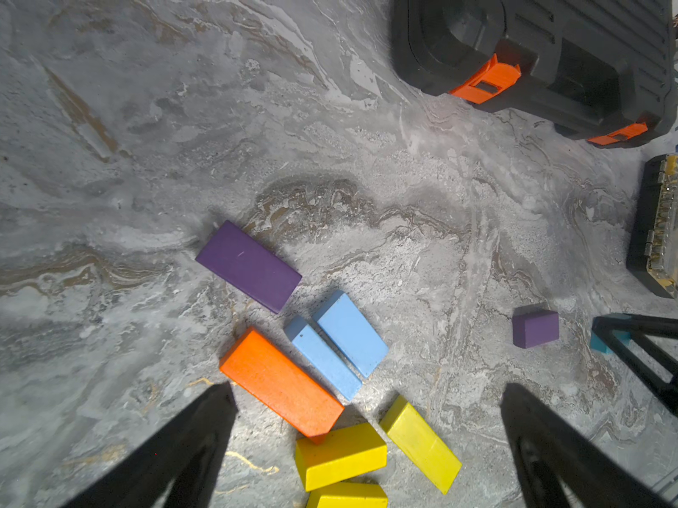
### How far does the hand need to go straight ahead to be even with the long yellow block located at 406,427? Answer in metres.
Still 0.081 metres.

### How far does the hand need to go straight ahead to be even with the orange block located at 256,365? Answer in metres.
Still 0.066 metres.

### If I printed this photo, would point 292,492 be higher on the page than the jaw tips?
No.

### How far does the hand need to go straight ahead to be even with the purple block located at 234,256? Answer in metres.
Still 0.092 metres.

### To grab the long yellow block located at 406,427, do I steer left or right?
Right, judging by the image.

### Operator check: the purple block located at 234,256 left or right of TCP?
I'm going with left.

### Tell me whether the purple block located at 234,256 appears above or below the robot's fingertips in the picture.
In the picture, the purple block located at 234,256 is above the robot's fingertips.

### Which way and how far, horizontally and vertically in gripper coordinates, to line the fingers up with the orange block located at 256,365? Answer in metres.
You'd move 0.071 metres left and 0.061 metres down.

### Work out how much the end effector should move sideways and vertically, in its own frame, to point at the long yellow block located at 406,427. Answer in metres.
Shift 0.032 metres right and 0.145 metres down.

